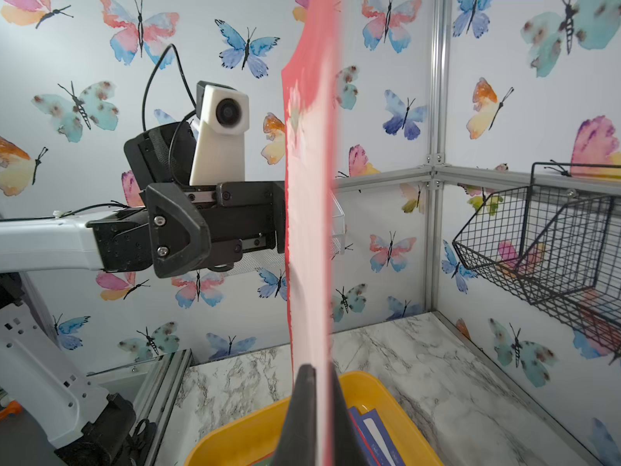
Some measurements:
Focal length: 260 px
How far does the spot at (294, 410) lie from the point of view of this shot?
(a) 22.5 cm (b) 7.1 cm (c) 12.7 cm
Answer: (b) 7.1 cm
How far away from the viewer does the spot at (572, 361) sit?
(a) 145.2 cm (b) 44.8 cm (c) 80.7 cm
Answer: (b) 44.8 cm
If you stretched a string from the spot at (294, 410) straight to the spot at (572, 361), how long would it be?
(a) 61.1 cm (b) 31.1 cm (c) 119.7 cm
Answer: (a) 61.1 cm
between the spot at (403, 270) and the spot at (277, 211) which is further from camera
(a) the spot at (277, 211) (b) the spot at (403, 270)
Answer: (b) the spot at (403, 270)
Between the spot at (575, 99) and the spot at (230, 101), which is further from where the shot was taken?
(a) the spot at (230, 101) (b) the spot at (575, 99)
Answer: (b) the spot at (575, 99)
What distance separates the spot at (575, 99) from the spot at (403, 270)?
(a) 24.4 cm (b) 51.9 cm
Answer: (b) 51.9 cm
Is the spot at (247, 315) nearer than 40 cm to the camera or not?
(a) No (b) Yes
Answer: (a) No
